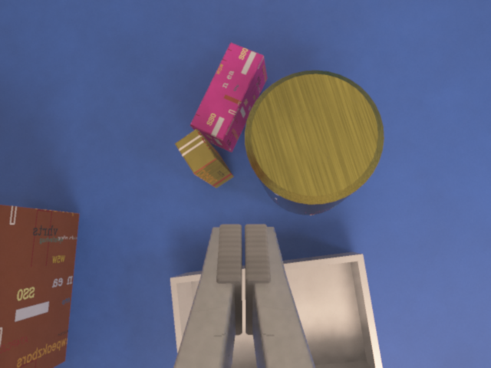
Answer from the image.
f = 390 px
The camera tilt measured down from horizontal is 80°.
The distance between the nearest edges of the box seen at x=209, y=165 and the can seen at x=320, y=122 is 0.9 inches.
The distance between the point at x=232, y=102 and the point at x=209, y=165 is 2.3 inches.
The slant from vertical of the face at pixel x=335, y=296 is 90°.
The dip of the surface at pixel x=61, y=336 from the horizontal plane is 90°.
